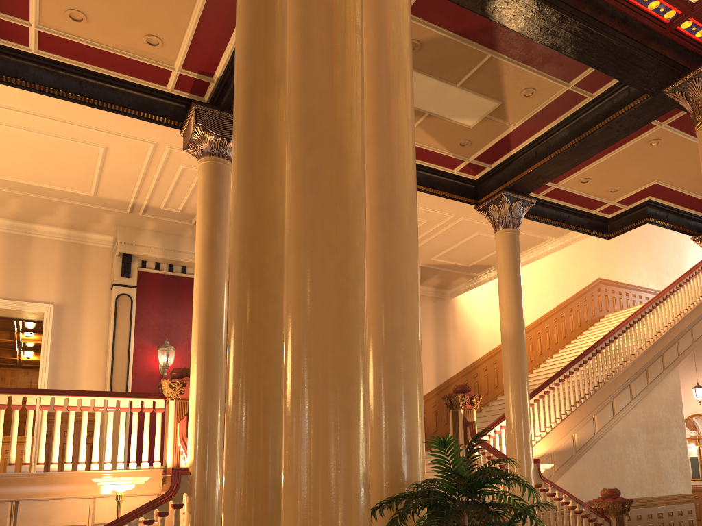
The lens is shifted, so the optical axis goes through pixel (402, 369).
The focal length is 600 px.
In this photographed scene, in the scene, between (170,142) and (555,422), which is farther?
(555,422)

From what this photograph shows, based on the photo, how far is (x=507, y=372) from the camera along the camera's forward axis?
8351 millimetres

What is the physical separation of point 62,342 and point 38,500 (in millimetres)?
4573

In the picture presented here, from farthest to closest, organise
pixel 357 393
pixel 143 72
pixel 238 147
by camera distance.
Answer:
pixel 143 72, pixel 238 147, pixel 357 393

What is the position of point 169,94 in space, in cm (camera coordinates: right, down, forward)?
(-258, -305, 662)

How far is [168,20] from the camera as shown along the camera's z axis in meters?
5.58

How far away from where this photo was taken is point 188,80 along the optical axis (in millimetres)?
6426

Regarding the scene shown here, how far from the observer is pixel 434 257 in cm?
1222

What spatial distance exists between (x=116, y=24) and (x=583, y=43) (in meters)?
4.42

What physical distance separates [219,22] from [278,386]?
4.40 m

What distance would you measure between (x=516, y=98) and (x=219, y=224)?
3690mm

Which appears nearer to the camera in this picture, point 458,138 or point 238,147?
point 238,147

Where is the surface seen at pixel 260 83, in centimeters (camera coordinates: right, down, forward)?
(-78, -158, 329)

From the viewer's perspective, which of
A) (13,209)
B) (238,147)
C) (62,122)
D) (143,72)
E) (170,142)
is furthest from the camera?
(13,209)

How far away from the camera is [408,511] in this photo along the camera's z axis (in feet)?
8.23

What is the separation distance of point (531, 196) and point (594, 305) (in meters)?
9.36

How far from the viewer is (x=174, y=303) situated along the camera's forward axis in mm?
10830

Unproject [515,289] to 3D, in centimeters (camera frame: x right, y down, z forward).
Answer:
(166, -114, 851)

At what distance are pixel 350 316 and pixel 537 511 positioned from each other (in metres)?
6.60

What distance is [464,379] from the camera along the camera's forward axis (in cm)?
1433

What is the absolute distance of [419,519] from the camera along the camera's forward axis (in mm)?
3014

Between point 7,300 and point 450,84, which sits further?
point 7,300

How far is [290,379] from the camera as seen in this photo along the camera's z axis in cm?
233
